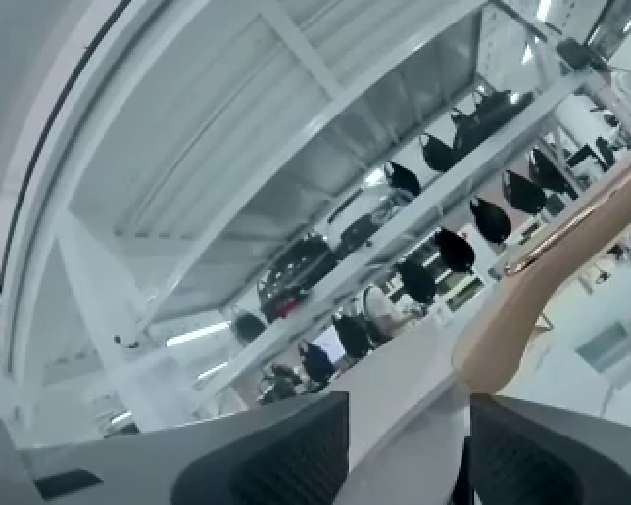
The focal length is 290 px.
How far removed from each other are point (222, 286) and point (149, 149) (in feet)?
3.39

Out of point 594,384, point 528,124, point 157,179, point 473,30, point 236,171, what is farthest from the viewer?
point 236,171

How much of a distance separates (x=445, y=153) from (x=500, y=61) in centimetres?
236.9

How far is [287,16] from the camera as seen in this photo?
4.457ft

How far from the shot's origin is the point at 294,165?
109.3 cm

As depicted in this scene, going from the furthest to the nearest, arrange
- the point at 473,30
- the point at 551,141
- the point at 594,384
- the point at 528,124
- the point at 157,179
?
the point at 157,179 → the point at 551,141 → the point at 473,30 → the point at 528,124 → the point at 594,384

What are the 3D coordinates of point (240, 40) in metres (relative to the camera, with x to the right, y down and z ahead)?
(-0.503, -1.196, 1.554)

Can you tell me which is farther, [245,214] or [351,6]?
[351,6]

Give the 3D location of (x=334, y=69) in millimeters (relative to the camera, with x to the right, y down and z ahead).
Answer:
(73, -1409, 2109)

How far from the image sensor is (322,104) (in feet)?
7.90

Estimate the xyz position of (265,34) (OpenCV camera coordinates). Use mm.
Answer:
(-372, -1277, 1594)

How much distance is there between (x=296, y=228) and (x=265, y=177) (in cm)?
60.6

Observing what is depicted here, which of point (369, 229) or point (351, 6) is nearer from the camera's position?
point (369, 229)

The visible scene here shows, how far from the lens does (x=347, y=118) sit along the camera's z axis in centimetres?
101.8

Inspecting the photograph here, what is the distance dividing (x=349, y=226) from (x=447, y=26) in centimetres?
74.5

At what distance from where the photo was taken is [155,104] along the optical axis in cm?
140.0

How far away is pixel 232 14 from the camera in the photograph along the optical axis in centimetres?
118.6

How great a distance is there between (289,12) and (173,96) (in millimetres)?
827

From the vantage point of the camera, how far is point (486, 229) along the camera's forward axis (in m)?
1.21

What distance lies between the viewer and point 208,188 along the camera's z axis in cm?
256.0

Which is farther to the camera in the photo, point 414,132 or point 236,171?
point 236,171

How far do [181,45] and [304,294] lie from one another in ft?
4.03

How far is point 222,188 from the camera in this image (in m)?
2.67
